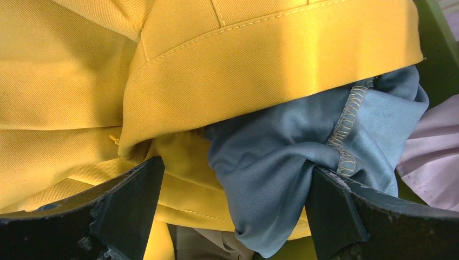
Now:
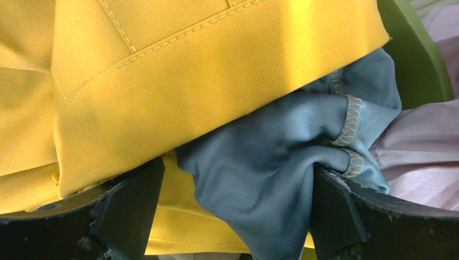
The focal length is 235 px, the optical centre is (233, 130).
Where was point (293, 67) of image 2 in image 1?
[350, 60]
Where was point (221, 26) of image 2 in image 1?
[299, 16]
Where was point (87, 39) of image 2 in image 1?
[183, 12]
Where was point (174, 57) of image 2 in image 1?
[256, 36]
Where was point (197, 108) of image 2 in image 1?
[267, 82]
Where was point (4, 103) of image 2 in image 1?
[86, 61]
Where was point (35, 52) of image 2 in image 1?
[129, 19]
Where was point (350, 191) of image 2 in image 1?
on the gripper
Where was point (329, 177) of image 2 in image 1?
on the gripper
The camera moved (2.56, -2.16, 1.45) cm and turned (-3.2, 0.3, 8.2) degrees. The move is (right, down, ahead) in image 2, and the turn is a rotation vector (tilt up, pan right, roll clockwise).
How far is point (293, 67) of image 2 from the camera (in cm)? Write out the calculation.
Same point in image 1: (350, 60)
Lens distortion: small
With the camera's turn undone = (350, 60) rotated by (3.2, -0.3, -8.2) degrees = (339, 29)
Parallax in x = 339 - 293 = 46 px
Pixels from centre = 339 - 233 = 106 px
Depth = (focal length * move right - pixels from centre * move ahead) / parallax = (235 * 2.56 - 106 * 1.45) / 46 = (601.6 - 153.7) / 46 = 447.9 / 46 = 9.7 cm
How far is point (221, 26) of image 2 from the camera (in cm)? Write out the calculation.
Same point in image 1: (299, 16)
Lens distortion: small
With the camera's turn undone = (299, 16) rotated by (3.2, -0.3, -8.2) degrees = (281, -9)
Parallax in x = 281 - 221 = 60 px
Pixels from centre = 281 - 233 = 48 px
Depth = (focal length * move right - pixels from centre * move ahead) / parallax = (235 * 2.56 - 48 * 1.45) / 60 = (601.6 - 69.6) / 60 = 532 / 60 = 8.9 cm
